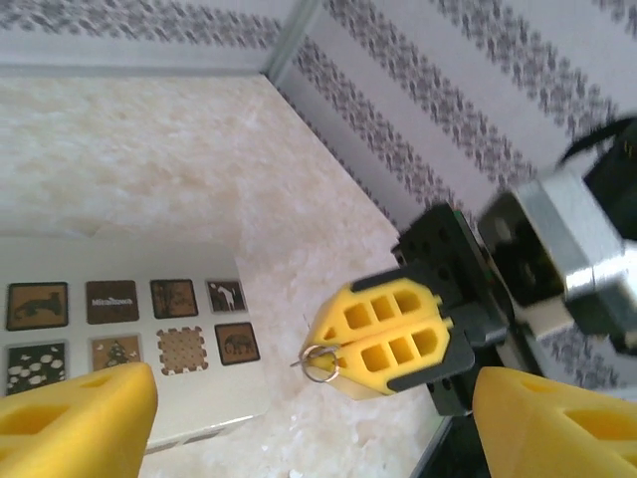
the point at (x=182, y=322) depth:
34.4cm.
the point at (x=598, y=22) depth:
54.5cm.
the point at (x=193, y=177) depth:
57.1cm.
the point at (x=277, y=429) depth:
41.9cm.
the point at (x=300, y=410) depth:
44.4cm.
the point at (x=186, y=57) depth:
72.5cm.
